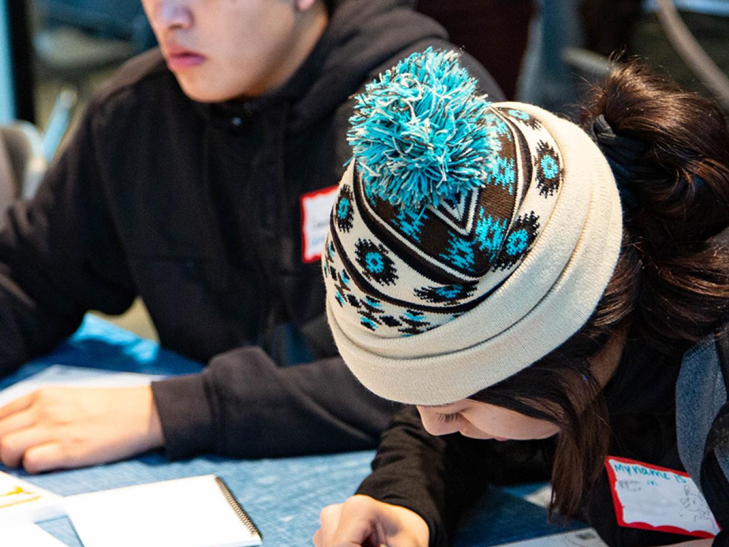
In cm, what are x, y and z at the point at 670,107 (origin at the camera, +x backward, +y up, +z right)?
(-109, 13, 24)

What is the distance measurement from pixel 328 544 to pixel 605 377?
29 centimetres

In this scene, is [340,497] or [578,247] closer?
[578,247]

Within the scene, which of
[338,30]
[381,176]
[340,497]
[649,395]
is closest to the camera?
[381,176]

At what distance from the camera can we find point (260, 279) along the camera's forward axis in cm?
172

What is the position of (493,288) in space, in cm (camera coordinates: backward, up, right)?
(-97, -1, 9)

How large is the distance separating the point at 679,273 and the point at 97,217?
3.23ft

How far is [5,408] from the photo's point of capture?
58.3 inches

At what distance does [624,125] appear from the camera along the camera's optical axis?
1.08m

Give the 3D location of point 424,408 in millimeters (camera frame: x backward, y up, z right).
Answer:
(-1073, -106, 47)

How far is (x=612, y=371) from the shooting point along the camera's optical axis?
1096mm

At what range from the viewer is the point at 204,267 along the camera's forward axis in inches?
69.3

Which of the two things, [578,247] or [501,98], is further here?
[501,98]

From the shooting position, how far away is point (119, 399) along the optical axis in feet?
4.85

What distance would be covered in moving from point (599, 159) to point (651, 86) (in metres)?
0.13

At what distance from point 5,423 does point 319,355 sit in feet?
1.21

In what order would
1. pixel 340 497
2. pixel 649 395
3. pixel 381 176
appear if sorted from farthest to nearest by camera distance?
pixel 340 497 → pixel 649 395 → pixel 381 176

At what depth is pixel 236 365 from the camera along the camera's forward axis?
150cm

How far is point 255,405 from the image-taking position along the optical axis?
1.47m

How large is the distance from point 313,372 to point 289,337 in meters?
0.19

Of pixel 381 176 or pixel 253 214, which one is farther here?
pixel 253 214

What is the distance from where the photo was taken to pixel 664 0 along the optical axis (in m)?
2.83

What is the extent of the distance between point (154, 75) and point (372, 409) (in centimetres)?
57
